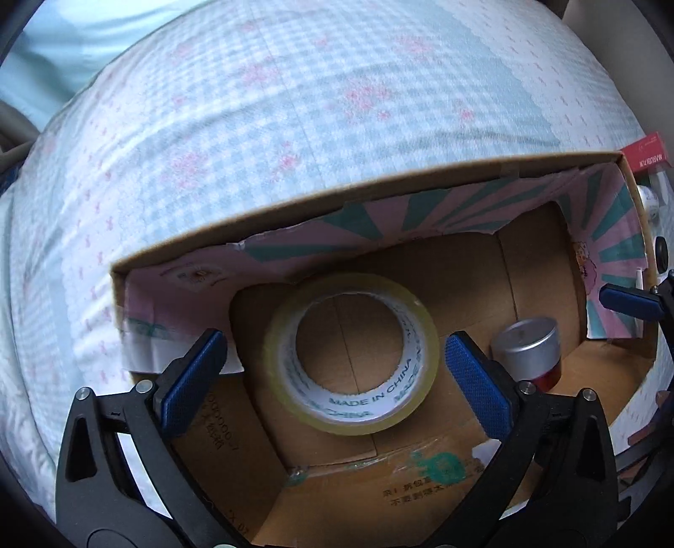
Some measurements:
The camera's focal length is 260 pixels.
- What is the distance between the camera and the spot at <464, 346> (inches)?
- About 3.6 inches.
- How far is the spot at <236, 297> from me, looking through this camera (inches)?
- I'd say 6.7 inches.
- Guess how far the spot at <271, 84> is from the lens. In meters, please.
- That's 0.201 meters.
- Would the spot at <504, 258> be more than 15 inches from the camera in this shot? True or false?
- false
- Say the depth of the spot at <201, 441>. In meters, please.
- 0.096 meters or so.
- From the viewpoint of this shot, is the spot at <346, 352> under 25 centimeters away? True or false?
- true
